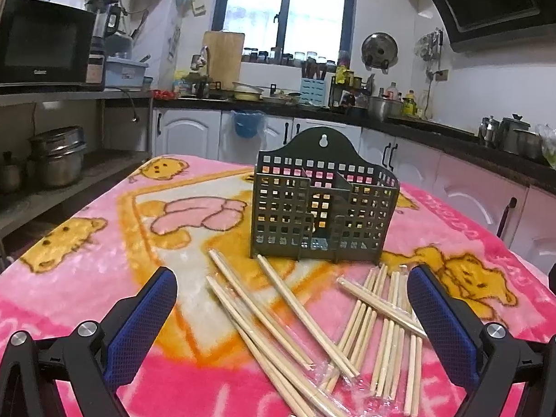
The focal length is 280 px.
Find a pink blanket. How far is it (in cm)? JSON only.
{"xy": [200, 400], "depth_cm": 14.5}
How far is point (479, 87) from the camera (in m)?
1.222
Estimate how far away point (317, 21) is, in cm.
197.6
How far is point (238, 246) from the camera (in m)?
0.360
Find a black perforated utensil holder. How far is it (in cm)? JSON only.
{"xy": [309, 192], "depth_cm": 32.0}
